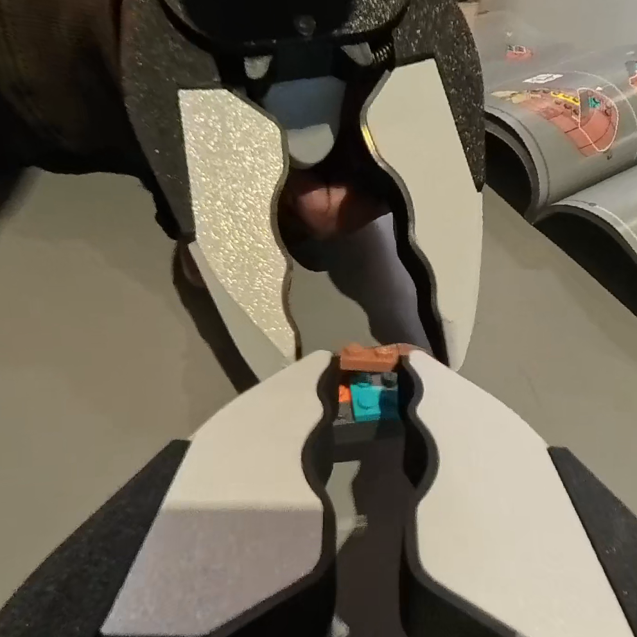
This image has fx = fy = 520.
Q: The surface at x=32, y=223 is further than the surface at x=11, y=355 by how much? Answer in inches.
A: About 1.8 inches
Q: What's the camera's distance to the surface at x=519, y=497? Answer in inches.
A: About 3.1 inches
Q: Is the camera more than 10 inches away from the surface at x=200, y=135? (Y/N)
A: N
